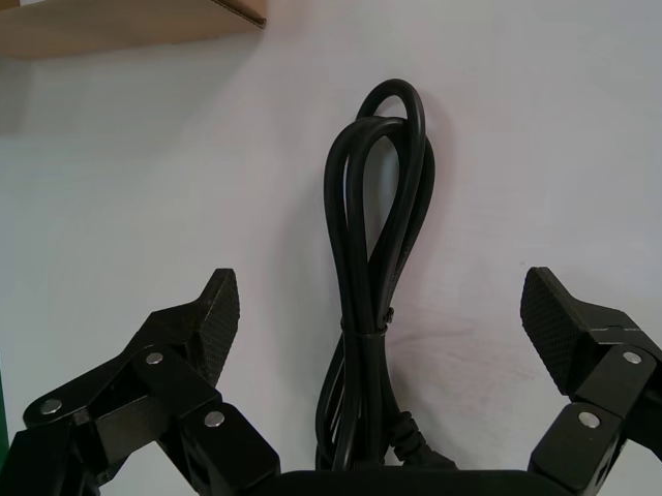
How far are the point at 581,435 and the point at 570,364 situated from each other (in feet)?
0.156

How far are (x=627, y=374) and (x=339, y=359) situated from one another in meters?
0.127

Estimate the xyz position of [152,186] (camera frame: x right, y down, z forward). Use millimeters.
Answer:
(-101, -35, 260)

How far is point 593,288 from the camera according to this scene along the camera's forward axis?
176 mm

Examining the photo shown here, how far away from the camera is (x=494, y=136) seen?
0.182m

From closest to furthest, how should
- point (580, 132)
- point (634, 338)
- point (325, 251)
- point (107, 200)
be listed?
point (634, 338), point (580, 132), point (325, 251), point (107, 200)

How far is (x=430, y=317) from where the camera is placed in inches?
8.09

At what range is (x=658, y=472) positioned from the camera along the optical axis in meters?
0.177

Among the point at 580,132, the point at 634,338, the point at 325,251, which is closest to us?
the point at 634,338

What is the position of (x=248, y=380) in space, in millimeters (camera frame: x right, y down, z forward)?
(-46, 75, 255)

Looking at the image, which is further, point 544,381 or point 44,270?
point 44,270

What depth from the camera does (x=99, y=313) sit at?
0.965 feet

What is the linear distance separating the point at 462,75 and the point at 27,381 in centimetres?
35.9

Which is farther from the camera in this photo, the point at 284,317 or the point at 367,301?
the point at 284,317

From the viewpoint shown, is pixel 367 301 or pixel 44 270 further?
pixel 44 270

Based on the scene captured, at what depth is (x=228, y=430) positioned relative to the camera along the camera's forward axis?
83 mm

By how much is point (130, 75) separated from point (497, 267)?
220 mm

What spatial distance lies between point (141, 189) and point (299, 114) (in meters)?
0.110

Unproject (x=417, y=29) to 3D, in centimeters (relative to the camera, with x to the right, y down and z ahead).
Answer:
(3.6, -9.2, 18.8)

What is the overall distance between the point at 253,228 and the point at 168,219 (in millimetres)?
57

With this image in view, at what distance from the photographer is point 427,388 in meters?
0.212

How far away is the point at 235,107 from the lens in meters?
0.230

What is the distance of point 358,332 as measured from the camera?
0.190 m
